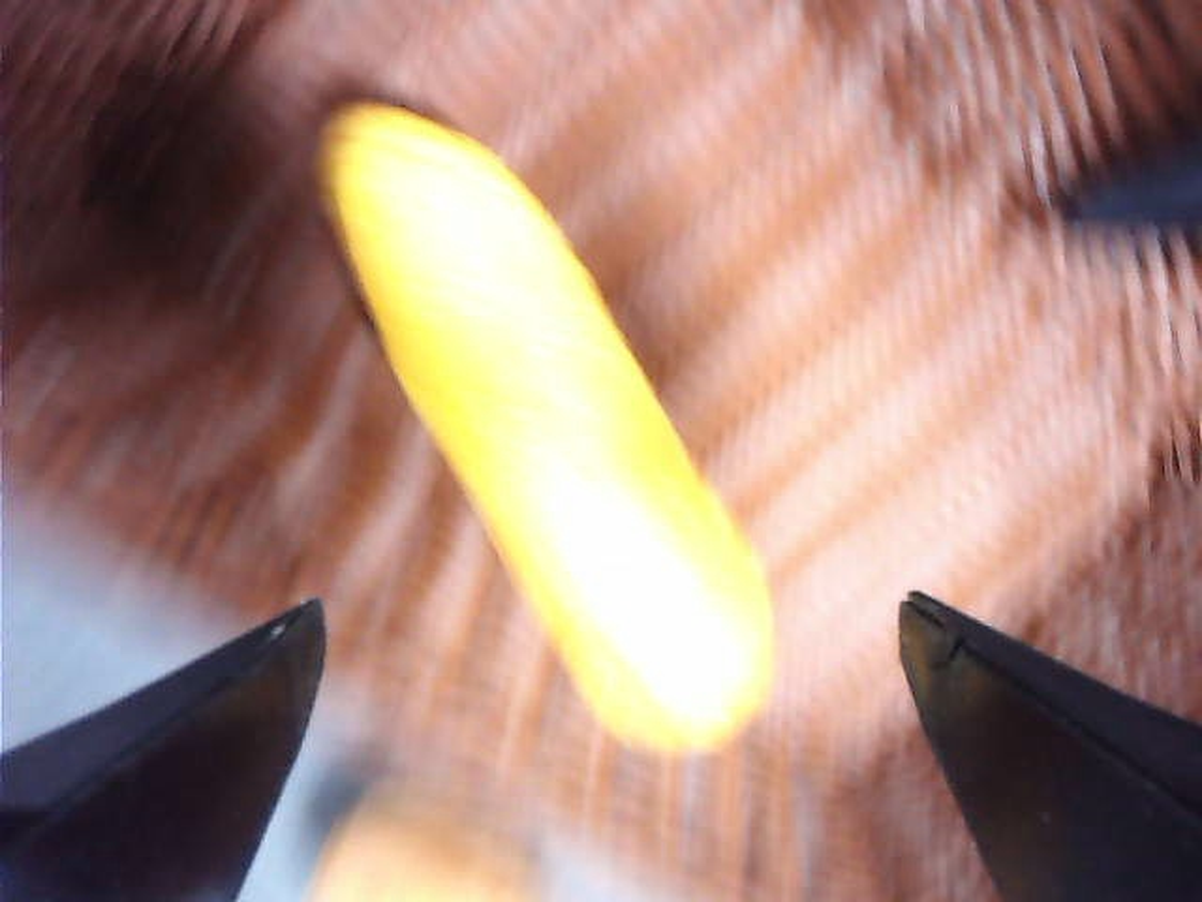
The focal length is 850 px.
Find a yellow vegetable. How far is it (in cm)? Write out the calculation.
Pixel: (641, 577)
Edge pixels: (456, 471), (636, 365)
Apparent span = sqrt((636 - 456)**2 + (471 - 365)**2) = 209 px
Real span ~ 4.8 cm
Distance from the camera = focal length * real span / apparent span = 850 * 4.8 / 209 = 19.5 cm
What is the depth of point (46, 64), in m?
0.157
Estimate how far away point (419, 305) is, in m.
0.182
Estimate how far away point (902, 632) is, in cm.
11.5
